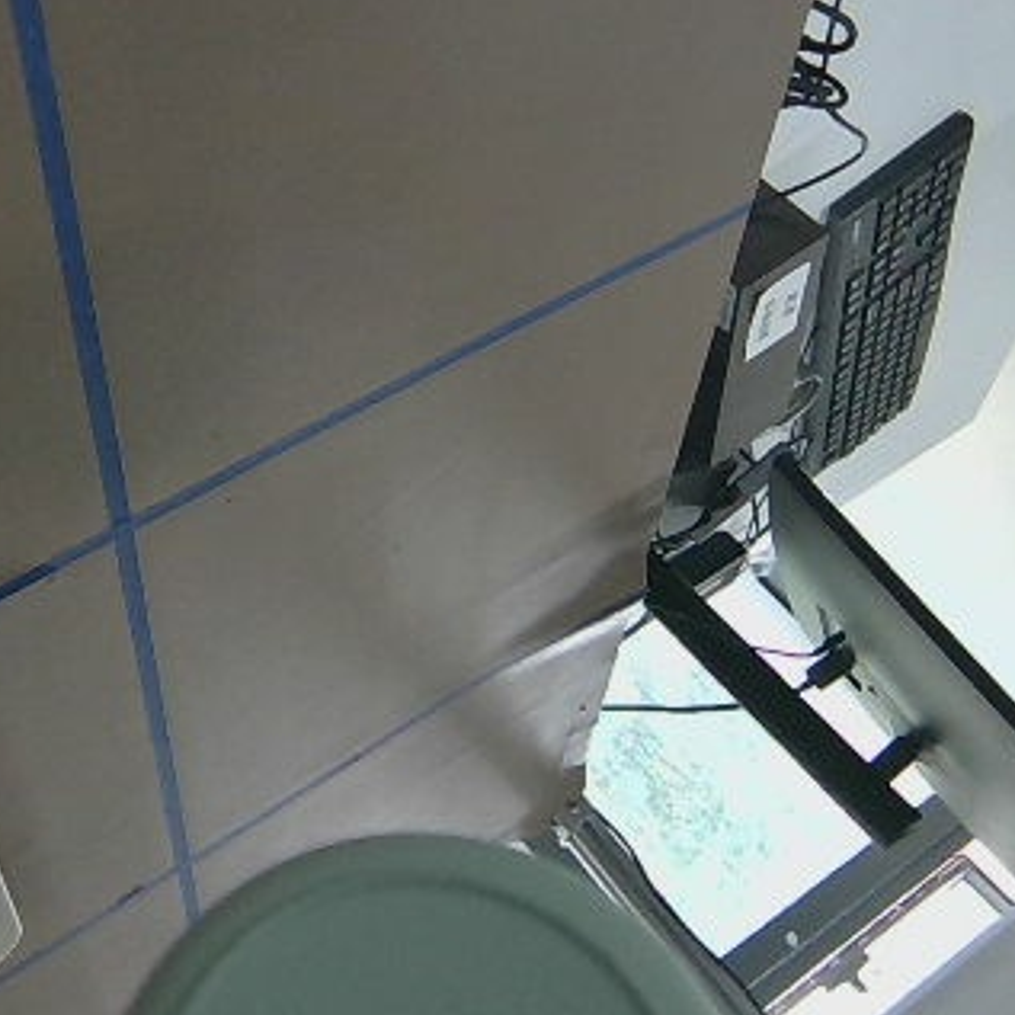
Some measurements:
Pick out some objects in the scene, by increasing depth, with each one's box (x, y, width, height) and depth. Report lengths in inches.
1. black box: [676, 183, 150, 291]; 44.0 in
2. black keyboard: [804, 112, 169, 359]; 47.6 in

